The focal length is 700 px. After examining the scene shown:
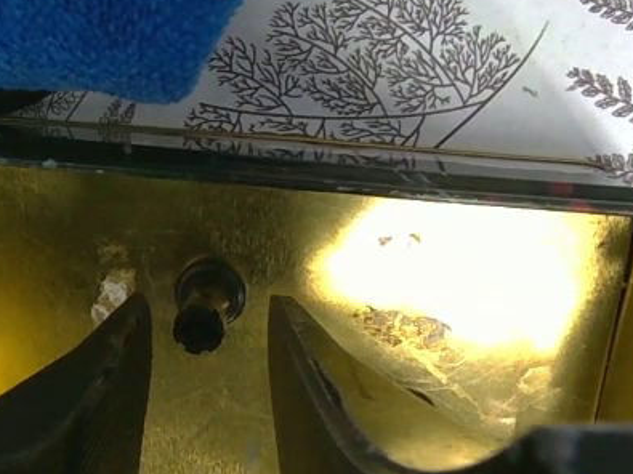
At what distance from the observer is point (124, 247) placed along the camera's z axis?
0.167 m

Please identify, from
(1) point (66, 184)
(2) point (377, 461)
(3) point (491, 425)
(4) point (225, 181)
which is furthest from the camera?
(3) point (491, 425)

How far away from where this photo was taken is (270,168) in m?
0.117

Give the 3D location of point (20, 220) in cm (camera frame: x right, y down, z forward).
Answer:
(-7.4, -0.4, 16.3)

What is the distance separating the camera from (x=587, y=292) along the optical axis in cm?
17.6

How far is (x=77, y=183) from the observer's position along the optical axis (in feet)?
0.533

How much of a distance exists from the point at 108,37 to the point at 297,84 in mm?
85

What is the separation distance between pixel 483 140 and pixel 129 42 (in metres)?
0.106

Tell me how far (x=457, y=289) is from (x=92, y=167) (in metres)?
0.097

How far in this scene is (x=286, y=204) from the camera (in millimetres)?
167

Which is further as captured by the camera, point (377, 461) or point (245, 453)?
point (245, 453)

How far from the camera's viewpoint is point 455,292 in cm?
17.4

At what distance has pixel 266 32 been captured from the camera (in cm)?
16.1

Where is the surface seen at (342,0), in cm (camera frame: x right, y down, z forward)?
(0.5, -5.4, 16.1)

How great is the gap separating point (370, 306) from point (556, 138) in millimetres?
58

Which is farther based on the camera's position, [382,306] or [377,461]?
[382,306]

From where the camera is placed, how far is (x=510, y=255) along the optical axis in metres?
0.173
